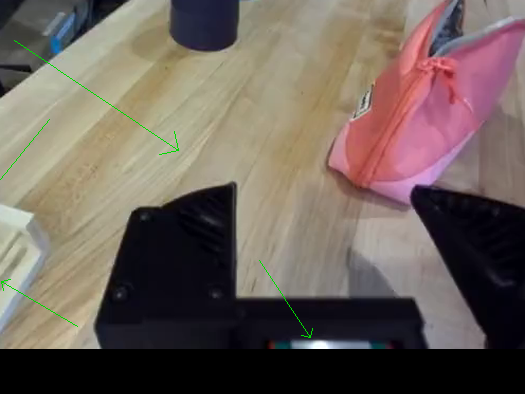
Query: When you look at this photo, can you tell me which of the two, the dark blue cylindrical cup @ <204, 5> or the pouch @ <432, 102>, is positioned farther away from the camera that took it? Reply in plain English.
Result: In this photo, of the dark blue cylindrical cup @ <204, 5> and the pouch @ <432, 102>, the more distant one is the dark blue cylindrical cup.
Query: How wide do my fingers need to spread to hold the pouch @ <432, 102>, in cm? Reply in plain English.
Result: The real-world width of the pouch @ <432, 102> is close to 9.1 cm.
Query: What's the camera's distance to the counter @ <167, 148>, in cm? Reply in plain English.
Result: The distance between the lens and the counter @ <167, 148> is 31.8 cm.
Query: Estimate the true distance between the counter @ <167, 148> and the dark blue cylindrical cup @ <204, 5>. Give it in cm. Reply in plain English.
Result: From the counter @ <167, 148> to the dark blue cylindrical cup @ <204, 5> it is 15.6 cm.
